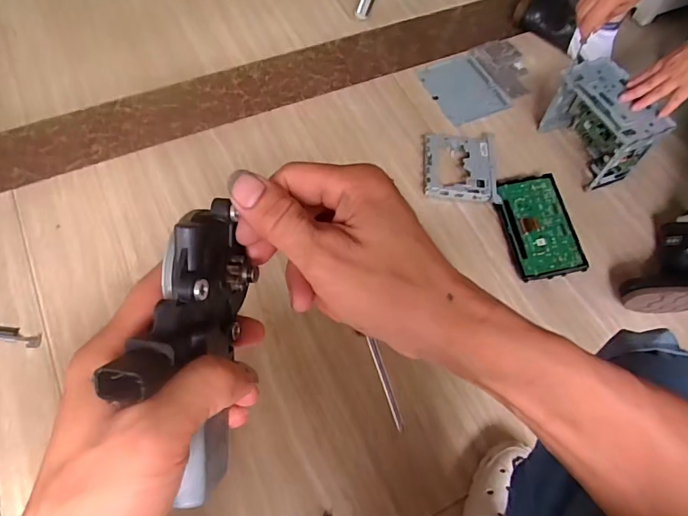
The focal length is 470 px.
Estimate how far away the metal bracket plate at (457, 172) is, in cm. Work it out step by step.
Endpoints: (423, 168), (495, 168)
Actual span: about 14.3 cm
Apparent span = 495 - 423 = 72 px
Distance from the camera = focal length * actual span / apparent span = 470 * 14.3 / 72 = 93.3 cm
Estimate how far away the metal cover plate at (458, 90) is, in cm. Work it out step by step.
Endpoints: (418, 73), (509, 105)
Actual span: about 21.4 cm
Apparent span = sqrt((509 - 418)^2 + (105 - 73)^2) = 96 px
Distance from the camera = focal length * actual span / apparent span = 470 * 21.4 / 96 = 104.8 cm
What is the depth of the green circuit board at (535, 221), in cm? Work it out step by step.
Endpoints: (522, 177), (555, 276)
Actual span: about 19.3 cm
Apparent span = sqrt((555 - 522)^2 + (276 - 177)^2) = 104 px
Distance from the camera = focal length * actual span / apparent span = 470 * 19.3 / 104 = 87.2 cm
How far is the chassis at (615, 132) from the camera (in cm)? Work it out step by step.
Endpoints: (565, 72), (646, 153)
Actual span: about 22.2 cm
Apparent span = sqrt((646 - 565)^2 + (153 - 72)^2) = 115 px
Distance from the camera = focal length * actual span / apparent span = 470 * 22.2 / 115 = 90.7 cm
